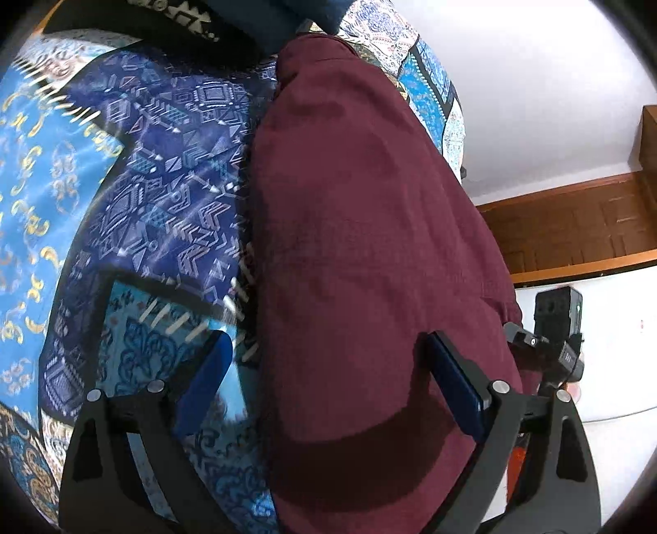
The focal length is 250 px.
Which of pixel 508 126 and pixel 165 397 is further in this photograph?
pixel 508 126

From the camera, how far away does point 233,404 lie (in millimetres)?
102

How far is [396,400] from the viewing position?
0.090m

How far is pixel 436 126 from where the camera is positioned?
1.638 ft

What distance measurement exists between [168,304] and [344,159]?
0.111 meters

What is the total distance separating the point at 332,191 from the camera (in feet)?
0.349

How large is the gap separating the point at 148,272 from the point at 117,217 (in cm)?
3.9

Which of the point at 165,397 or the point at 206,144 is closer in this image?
the point at 165,397

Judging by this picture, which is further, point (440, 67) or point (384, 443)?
point (440, 67)

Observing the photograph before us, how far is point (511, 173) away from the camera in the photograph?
159.2 cm

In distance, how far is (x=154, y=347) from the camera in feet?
0.320

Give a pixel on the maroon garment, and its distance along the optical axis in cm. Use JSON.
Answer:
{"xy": [370, 247], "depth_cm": 10.3}

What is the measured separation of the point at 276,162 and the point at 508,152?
2.044 meters

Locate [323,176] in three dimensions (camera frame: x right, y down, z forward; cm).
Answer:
(-0.3, -4.0, 10.9)

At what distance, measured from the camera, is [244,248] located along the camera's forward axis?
5.18 inches

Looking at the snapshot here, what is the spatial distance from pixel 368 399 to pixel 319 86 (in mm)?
158

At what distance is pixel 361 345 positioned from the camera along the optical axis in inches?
3.63

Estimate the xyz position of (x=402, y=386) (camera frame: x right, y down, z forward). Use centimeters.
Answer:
(3.0, 5.0, 9.3)

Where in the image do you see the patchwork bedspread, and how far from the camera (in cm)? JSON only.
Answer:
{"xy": [123, 164], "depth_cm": 10.5}
